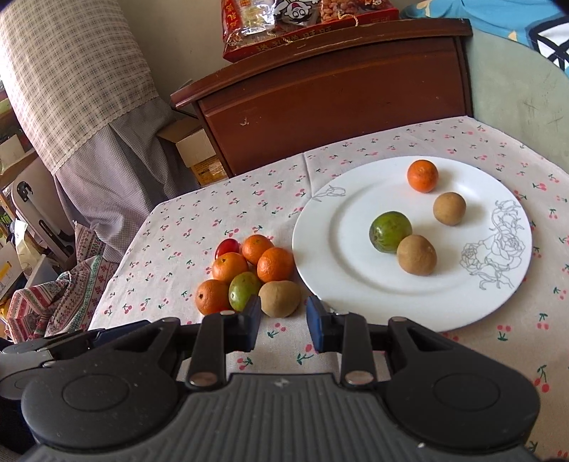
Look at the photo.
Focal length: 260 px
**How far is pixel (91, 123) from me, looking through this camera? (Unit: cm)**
43.2

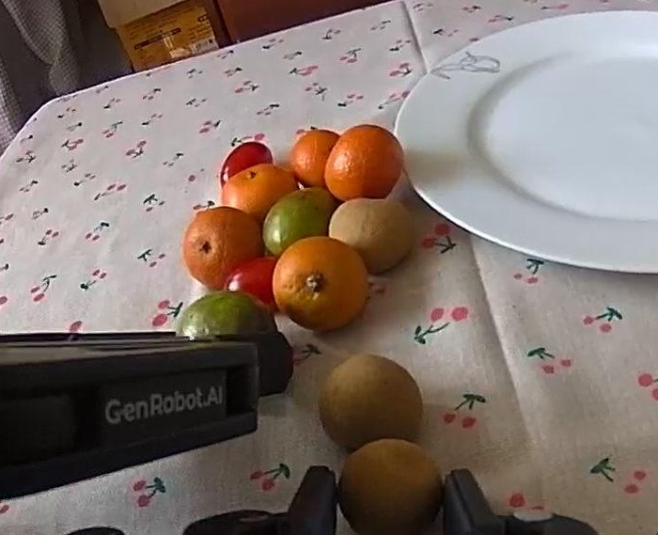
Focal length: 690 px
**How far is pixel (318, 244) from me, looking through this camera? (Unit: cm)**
22.8

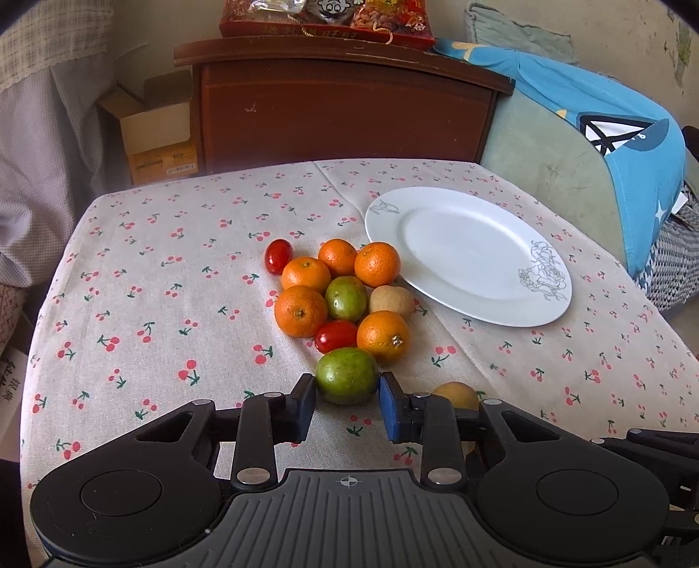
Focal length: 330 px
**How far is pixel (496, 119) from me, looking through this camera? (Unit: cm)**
44.8

